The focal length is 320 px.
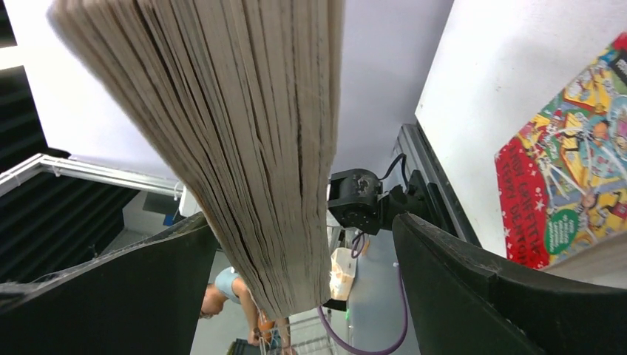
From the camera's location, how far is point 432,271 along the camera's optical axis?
0.105m

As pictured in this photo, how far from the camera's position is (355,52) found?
26.42 inches

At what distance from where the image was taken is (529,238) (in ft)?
0.782

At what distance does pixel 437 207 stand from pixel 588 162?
27.6 centimetres

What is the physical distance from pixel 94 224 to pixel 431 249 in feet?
12.381

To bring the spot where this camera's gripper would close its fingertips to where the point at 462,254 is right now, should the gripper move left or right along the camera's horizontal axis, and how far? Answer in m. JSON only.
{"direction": "right", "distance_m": 0.046}

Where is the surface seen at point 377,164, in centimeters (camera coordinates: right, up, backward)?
(16.6, 3.1, -80.7)

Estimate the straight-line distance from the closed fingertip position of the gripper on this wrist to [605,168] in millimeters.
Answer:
181

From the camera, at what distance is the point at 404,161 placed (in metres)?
0.589

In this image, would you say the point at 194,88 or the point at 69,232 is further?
the point at 69,232

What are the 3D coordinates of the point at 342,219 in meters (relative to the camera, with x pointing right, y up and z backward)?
(0.049, -0.066, -0.499)

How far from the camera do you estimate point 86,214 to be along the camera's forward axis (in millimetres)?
3040

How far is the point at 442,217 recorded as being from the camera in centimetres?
44.6

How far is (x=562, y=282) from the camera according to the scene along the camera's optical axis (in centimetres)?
6.8

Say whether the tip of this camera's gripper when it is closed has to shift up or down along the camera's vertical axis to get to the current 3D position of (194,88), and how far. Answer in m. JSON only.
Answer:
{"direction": "up", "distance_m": 0.038}

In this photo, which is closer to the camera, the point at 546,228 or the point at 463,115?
the point at 546,228

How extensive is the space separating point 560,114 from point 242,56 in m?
0.263

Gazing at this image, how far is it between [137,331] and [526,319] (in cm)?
8.8

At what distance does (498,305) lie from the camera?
0.068 m

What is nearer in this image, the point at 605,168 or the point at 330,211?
the point at 605,168

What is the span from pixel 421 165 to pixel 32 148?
9.300ft

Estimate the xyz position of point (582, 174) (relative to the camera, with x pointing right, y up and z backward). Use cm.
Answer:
(17.4, 0.1, -20.3)

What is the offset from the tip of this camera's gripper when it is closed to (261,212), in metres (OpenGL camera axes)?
(-0.013, 0.007, 0.044)

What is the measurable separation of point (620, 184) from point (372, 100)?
57.6 centimetres

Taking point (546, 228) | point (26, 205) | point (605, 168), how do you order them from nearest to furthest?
1. point (605, 168)
2. point (546, 228)
3. point (26, 205)

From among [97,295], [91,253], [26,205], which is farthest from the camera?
[91,253]

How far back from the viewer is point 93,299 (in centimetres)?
6.4
